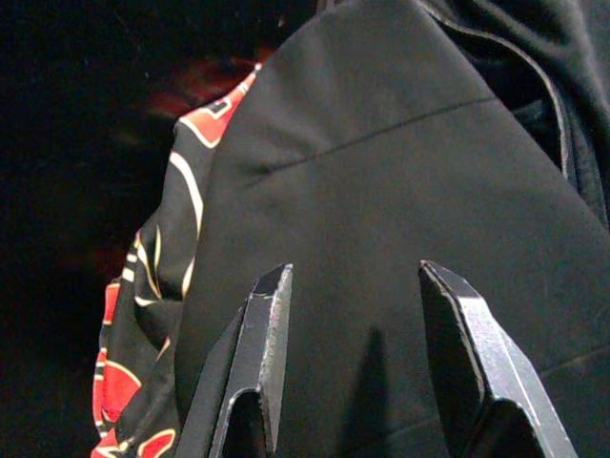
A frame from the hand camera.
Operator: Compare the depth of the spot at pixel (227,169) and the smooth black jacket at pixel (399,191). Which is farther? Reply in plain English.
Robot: The spot at pixel (227,169) is deeper.
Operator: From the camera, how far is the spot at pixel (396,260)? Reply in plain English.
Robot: Somewhere near 151mm.
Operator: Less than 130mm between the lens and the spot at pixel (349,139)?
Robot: No
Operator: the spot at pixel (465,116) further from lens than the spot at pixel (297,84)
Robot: No
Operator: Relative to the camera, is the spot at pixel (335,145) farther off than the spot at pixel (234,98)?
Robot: No
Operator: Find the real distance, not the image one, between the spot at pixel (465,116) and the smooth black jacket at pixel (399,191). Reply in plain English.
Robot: It's about 41mm.
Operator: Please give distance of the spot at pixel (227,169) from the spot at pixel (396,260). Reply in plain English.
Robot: Looks like 89mm.
